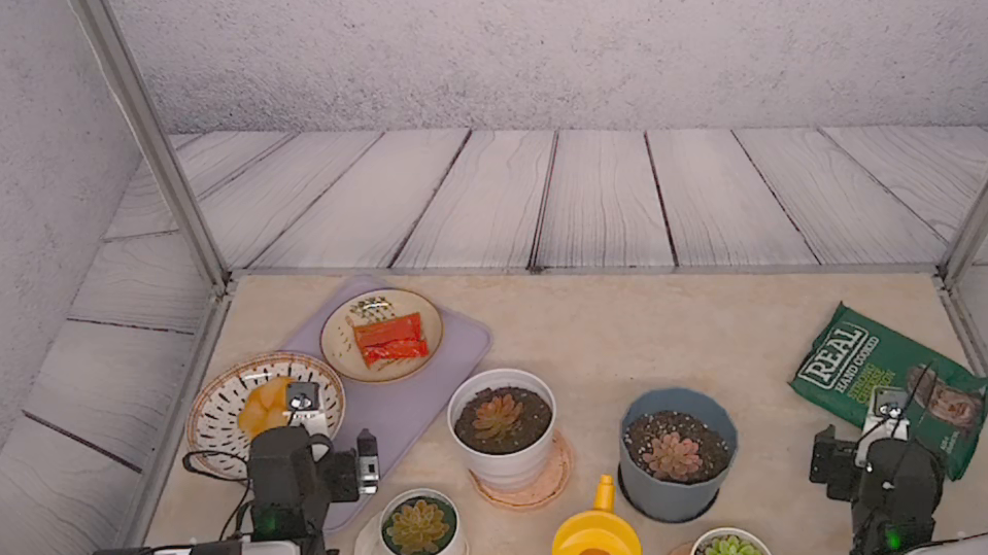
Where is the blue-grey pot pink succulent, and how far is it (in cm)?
(679, 444), 90.8 cm
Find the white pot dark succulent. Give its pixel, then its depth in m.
(502, 420), 0.929 m
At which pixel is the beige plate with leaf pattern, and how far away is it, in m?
(381, 335), 1.121 m
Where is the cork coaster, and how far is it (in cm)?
(553, 480), 99.0 cm
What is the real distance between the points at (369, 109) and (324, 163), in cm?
11.9
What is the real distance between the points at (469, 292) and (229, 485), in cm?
44.4
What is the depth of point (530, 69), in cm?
101.3
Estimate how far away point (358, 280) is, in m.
1.23
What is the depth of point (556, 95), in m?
1.04
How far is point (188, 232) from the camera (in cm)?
117.6
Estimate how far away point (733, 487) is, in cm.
98.8
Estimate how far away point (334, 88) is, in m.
1.03
